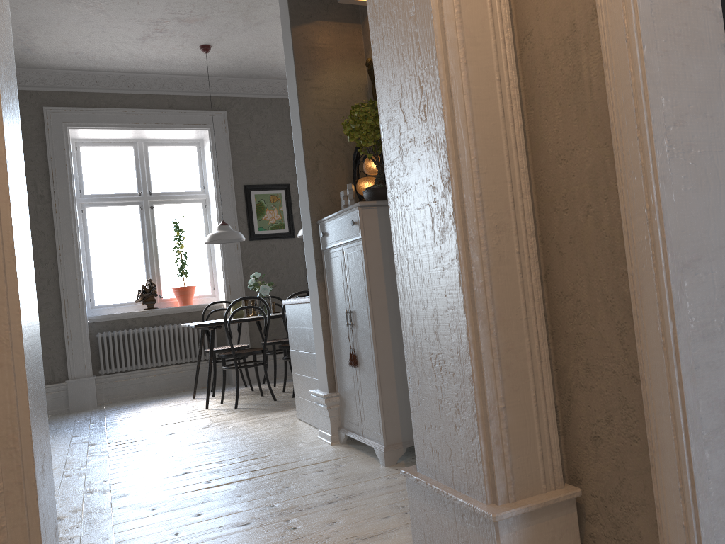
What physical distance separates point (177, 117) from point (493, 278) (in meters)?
5.91

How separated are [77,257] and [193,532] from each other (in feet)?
14.8

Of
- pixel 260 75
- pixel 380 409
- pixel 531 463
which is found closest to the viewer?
pixel 531 463

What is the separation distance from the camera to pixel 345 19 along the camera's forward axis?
12.6 feet

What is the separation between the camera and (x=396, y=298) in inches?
123

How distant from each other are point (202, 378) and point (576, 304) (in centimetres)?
589

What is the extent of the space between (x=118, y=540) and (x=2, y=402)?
159 centimetres

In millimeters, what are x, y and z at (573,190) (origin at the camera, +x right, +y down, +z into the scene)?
(444, -197, 1511)

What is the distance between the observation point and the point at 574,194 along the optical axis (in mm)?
1510

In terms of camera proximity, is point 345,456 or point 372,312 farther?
point 345,456

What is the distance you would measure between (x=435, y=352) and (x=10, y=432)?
38.6 inches

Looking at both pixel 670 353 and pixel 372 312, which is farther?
pixel 372 312

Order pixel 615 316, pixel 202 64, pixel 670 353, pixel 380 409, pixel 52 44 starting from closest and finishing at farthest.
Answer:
pixel 670 353
pixel 615 316
pixel 380 409
pixel 52 44
pixel 202 64

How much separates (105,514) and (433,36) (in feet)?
8.04

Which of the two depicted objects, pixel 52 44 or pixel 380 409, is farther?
pixel 52 44

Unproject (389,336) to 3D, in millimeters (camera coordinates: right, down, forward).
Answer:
(1, 321, 3102)

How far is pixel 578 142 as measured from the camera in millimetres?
1482

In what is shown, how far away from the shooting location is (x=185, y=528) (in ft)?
8.12

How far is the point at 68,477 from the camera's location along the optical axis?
3.48 metres

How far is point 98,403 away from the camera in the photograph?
6.33 m

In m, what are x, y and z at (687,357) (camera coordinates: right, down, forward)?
(0.59, 0.17, 1.25)

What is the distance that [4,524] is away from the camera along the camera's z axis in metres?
1.08

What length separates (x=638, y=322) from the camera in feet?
4.29
